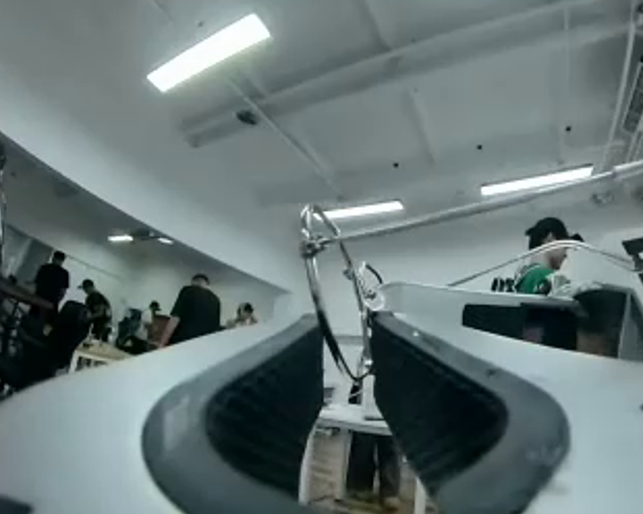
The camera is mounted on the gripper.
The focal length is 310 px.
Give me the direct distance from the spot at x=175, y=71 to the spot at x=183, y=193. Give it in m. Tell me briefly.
Roughly 1.88 metres in a straight line.
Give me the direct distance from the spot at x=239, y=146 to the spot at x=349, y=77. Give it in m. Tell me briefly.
Roughly 1.69 metres in a straight line.
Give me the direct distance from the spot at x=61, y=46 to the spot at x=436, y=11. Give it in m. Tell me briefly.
Roughly 3.56 metres in a straight line.
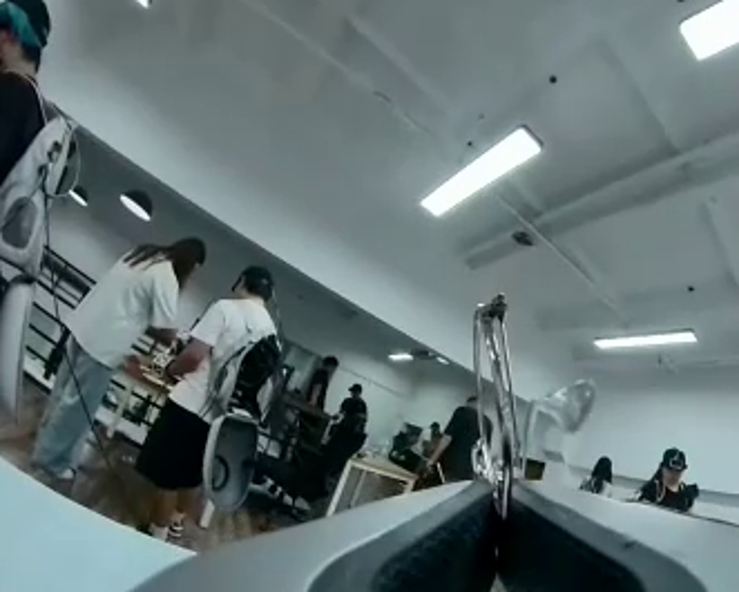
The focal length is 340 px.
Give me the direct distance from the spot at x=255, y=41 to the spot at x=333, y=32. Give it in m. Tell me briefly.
Roughly 0.95 metres in a straight line.
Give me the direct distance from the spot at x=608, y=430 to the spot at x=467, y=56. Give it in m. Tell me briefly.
Roughly 4.69 metres in a straight line.
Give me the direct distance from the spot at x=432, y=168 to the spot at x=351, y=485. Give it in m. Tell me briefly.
Roughly 3.40 metres in a straight line.
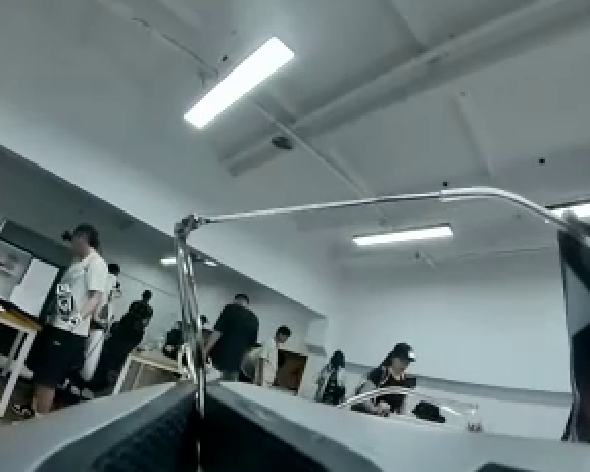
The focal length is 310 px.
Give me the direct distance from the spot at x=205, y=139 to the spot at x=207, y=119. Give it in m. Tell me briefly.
Roughly 1.50 metres in a straight line.
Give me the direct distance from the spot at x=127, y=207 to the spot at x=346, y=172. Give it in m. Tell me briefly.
Roughly 2.54 metres in a straight line.
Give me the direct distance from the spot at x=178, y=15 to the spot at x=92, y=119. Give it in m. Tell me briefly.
Roughly 1.47 metres in a straight line.
